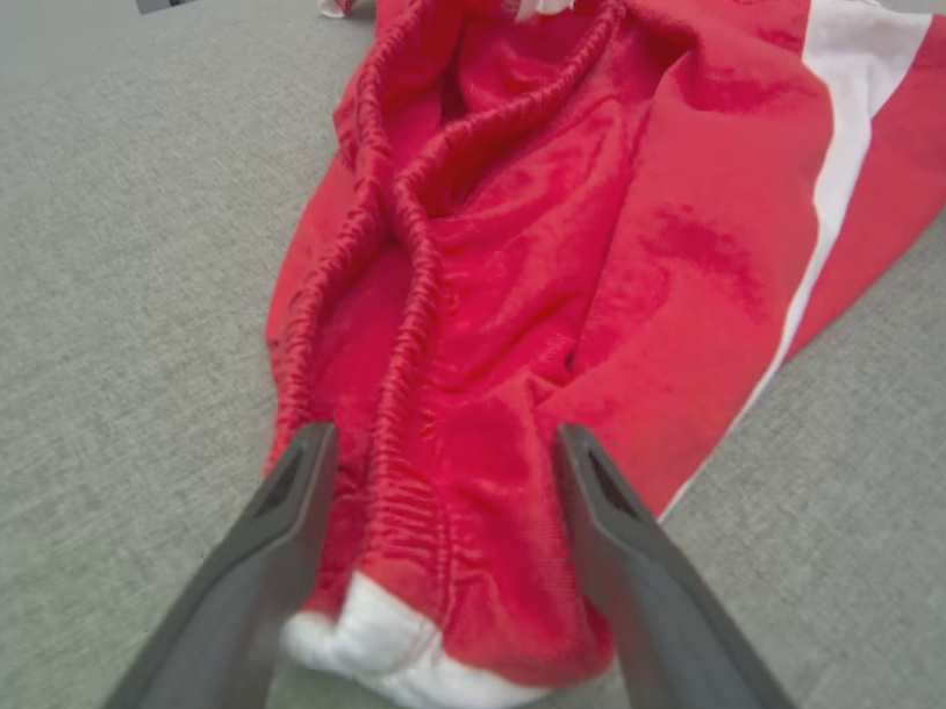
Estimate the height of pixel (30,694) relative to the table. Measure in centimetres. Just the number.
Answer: 0.0
